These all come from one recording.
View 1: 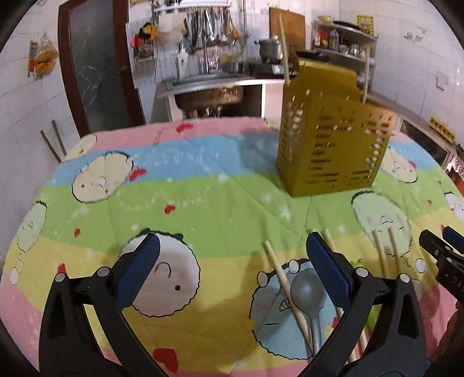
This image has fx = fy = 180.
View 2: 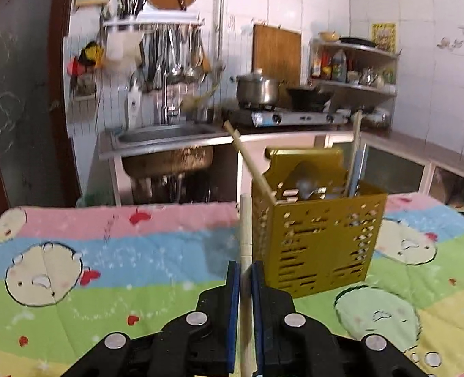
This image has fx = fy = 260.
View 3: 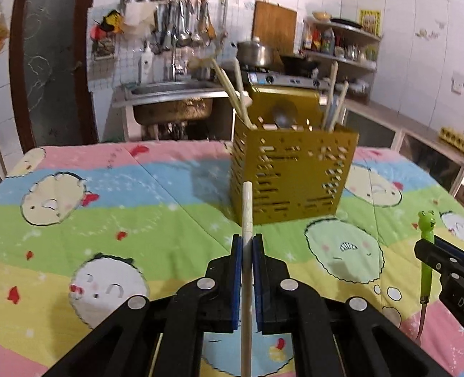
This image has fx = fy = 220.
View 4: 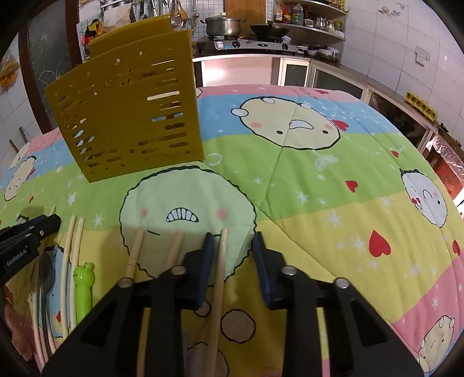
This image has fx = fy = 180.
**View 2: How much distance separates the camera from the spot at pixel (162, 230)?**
41.4 cm

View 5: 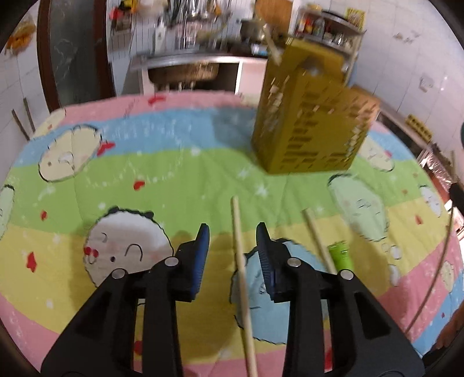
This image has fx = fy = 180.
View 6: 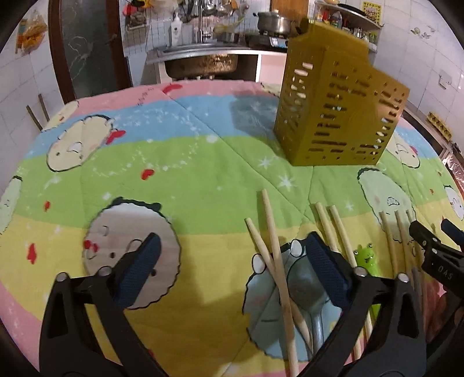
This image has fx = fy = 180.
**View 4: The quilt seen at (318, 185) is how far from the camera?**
15.1 cm

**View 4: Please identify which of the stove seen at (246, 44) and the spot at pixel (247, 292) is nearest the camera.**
the spot at pixel (247, 292)

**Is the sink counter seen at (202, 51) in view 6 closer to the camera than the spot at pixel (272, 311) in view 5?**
no

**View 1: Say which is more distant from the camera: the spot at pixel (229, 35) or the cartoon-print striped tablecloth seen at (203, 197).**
the spot at pixel (229, 35)

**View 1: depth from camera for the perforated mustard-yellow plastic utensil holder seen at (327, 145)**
17.6 cm

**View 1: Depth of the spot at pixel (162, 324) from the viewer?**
11.1 cm

